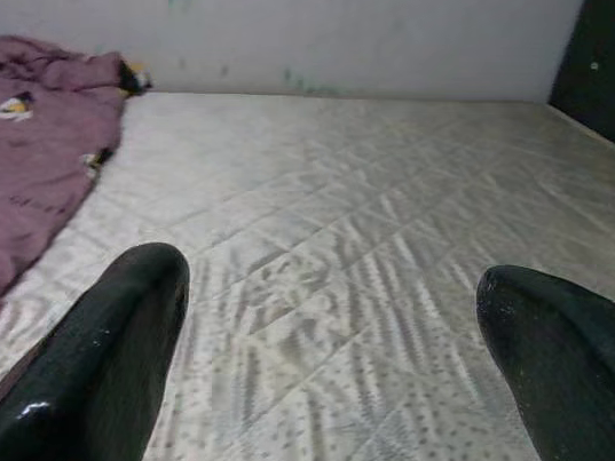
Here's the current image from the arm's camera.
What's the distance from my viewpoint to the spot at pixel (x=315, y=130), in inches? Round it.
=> 46 inches
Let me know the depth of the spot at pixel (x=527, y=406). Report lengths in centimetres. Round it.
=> 8 centimetres
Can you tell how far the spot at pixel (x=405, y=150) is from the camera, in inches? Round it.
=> 43 inches
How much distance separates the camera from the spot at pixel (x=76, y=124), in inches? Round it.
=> 40 inches
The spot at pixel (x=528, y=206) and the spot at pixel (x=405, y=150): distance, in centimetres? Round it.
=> 31 centimetres
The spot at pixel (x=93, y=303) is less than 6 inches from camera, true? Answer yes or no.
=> yes
